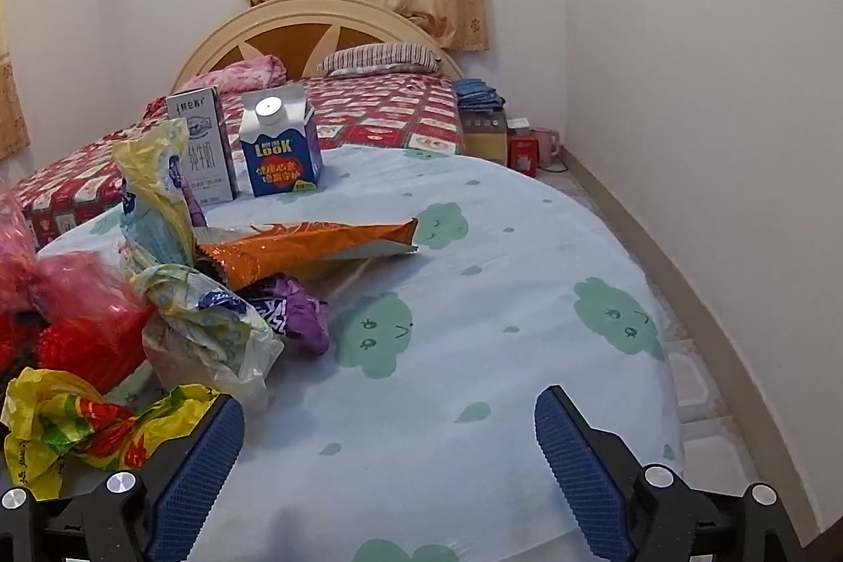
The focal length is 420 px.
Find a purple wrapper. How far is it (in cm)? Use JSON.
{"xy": [282, 302], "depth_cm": 19.2}
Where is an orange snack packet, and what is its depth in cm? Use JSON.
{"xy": [272, 250], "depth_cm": 20.0}
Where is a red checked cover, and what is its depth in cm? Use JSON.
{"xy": [83, 194], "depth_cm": 68.8}
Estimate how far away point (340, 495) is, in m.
0.134
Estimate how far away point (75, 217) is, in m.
0.714
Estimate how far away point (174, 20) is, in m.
2.224
